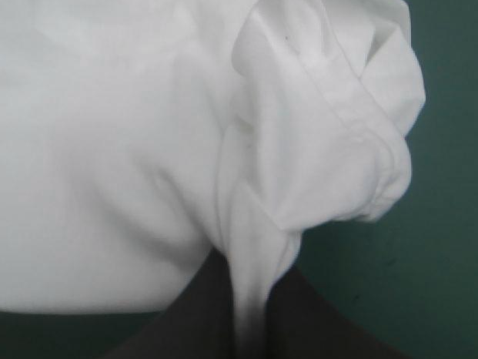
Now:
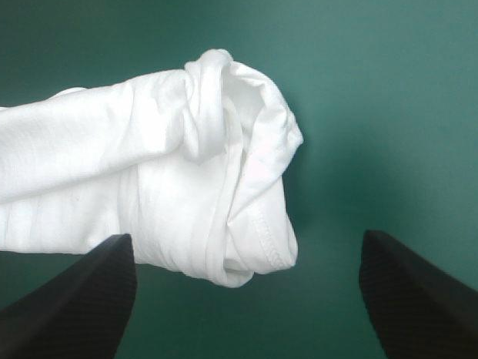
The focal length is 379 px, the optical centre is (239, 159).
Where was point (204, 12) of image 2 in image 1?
out of view
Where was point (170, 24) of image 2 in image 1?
out of view
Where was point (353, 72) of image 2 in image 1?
out of view
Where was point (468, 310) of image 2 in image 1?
on the gripper
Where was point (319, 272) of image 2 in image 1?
[435, 117]
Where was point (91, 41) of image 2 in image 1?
out of view
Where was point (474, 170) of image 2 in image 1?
out of view
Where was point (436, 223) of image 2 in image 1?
out of view
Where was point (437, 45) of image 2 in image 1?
out of view
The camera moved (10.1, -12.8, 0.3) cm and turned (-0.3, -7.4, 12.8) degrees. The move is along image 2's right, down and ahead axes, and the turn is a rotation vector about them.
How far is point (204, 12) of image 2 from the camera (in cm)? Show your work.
Same point in image 1: out of view, so can't triangulate
Depth by eye ≈ 25.1 cm
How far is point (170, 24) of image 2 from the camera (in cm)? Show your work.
Same point in image 1: out of view, so can't triangulate
Depth by eye ≈ 25.8 cm
